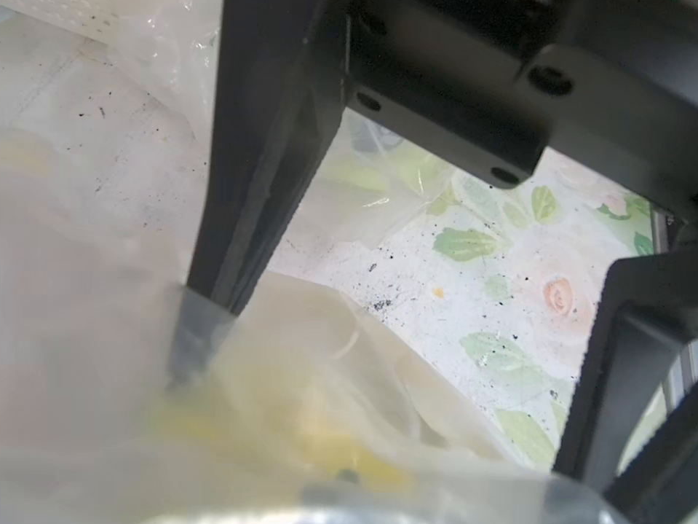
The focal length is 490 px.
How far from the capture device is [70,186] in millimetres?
321

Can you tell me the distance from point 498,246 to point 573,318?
0.071m

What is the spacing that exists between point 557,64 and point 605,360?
64 mm

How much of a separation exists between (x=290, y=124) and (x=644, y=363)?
9.0 cm

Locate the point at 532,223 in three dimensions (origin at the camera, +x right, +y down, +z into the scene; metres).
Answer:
(0.147, -0.031, 0.398)

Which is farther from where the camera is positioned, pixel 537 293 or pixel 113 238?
pixel 537 293

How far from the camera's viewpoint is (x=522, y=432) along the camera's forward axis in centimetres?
31.6

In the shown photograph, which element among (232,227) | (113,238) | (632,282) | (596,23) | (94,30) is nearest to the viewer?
(596,23)

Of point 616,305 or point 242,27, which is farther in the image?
point 616,305

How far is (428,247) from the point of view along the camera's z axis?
36.4cm

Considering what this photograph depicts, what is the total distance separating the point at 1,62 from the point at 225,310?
14.82 inches

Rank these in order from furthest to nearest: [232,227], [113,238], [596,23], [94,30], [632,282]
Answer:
[94,30]
[113,238]
[632,282]
[232,227]
[596,23]

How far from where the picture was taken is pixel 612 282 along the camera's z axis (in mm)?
122

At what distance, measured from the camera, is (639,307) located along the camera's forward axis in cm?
11.1

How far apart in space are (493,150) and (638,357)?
0.053 metres

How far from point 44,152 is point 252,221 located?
0.306m

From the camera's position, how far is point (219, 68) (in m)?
0.086

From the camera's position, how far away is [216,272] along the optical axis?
3.77 inches

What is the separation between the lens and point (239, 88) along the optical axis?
0.087 meters

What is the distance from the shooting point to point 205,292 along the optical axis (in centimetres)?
9.8

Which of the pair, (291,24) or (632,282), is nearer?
(291,24)

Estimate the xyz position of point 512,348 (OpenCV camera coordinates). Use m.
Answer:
(0.110, 0.054, 0.340)

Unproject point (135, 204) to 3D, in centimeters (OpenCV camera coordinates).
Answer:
(-14.5, -3.7, 32.6)
